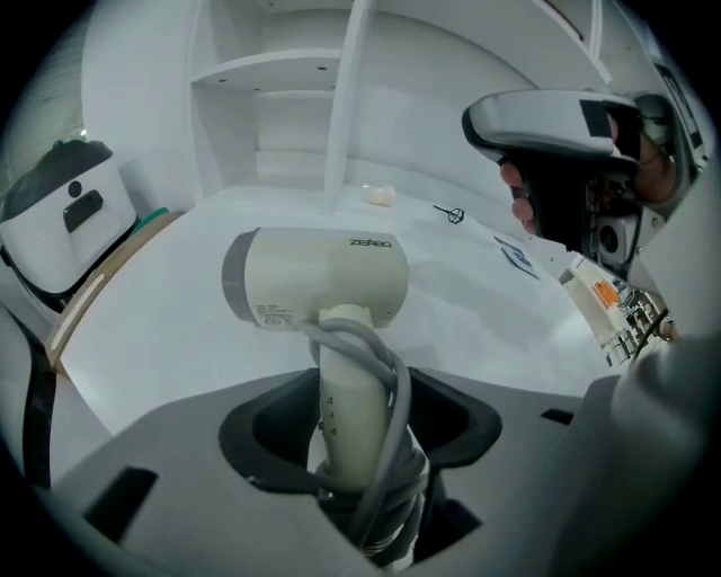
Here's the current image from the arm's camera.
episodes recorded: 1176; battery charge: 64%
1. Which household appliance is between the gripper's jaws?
Hairdryer
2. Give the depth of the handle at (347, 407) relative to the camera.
7.1 centimeters
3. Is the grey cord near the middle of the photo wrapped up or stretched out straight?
Wrapped
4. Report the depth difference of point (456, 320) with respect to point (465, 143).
-15.1 centimeters
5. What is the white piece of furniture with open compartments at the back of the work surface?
Shelf
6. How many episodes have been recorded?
1176 episodes have been recorded.
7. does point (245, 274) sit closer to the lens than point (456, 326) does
yes
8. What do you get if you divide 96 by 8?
The result is 12
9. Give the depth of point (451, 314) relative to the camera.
19.7 centimeters
